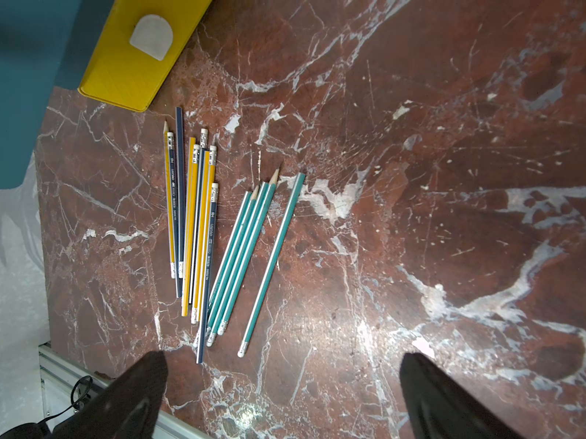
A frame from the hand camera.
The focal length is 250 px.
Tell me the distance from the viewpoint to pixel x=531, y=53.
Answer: 152 mm
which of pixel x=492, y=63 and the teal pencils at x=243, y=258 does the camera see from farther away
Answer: The teal pencils at x=243, y=258
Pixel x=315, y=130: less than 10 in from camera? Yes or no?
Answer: Yes
